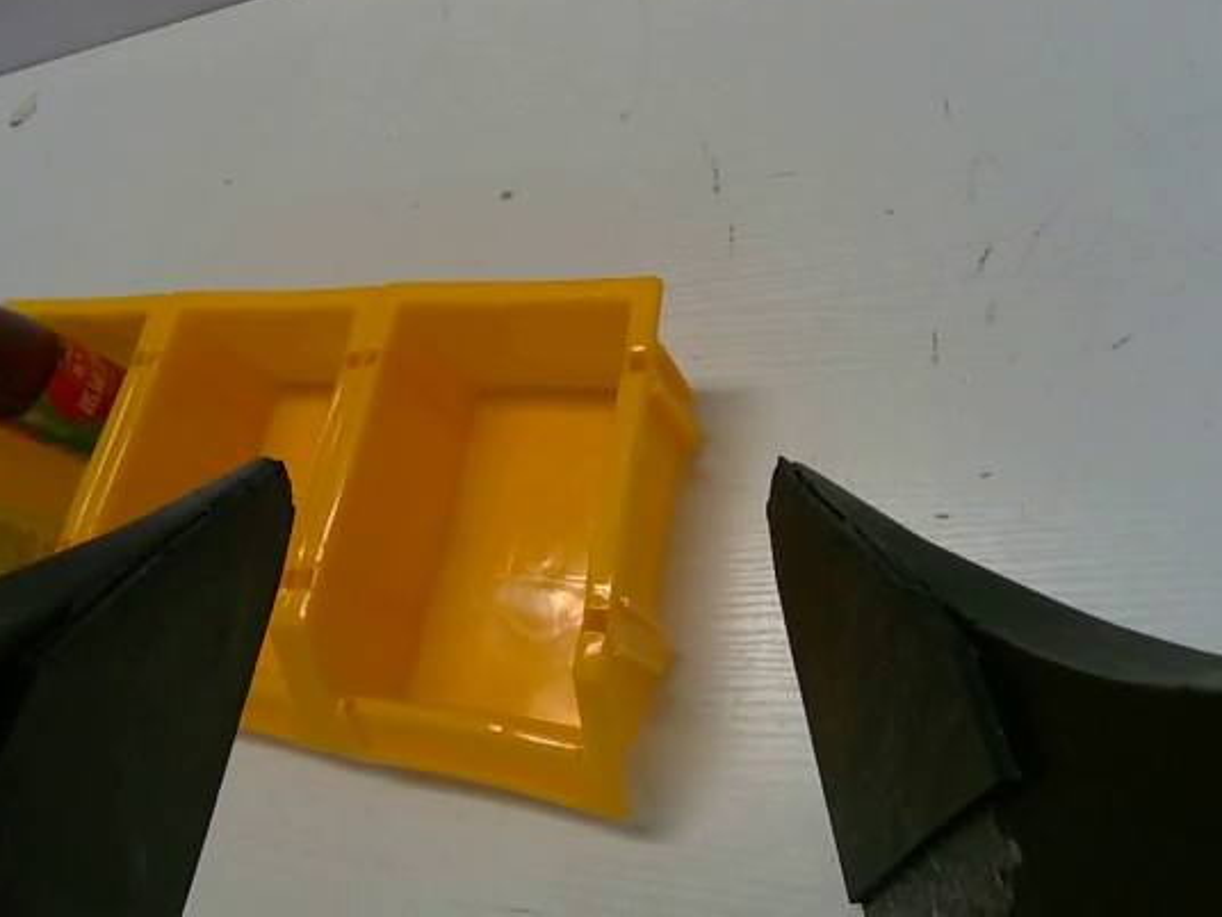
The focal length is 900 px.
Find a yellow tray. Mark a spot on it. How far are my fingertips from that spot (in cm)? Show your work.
Where the fingertips would meet: at (528, 483), depth ≈ 14.9 cm
Yellow tray: at (486, 439), depth ≈ 40.7 cm
Ahead = object depth − fingertip depth = 40.7 − 14.9 = 25.8 cm
Right of the fingertips ≈ -3.0 cm
Down from the fingertips ≈ 0.9 cm
Distance = √(ahead² + right² + down²) = √(25.8² + (-3.0)² + 0.9²) = 26.0 cm
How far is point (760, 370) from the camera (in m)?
0.376
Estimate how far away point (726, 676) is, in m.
0.329
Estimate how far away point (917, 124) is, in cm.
39.8
